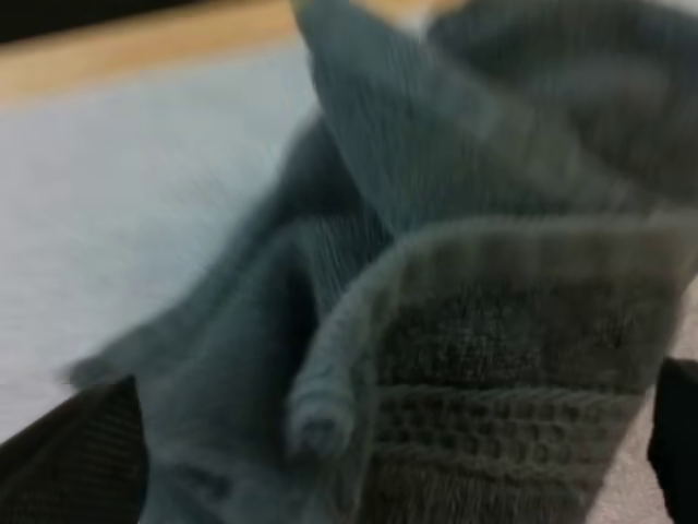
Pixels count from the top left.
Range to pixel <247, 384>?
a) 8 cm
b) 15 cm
b)

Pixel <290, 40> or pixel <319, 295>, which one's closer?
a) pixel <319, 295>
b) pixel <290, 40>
a)

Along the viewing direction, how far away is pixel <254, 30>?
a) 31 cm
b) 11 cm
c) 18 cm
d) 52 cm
a)

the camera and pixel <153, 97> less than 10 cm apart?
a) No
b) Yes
a)

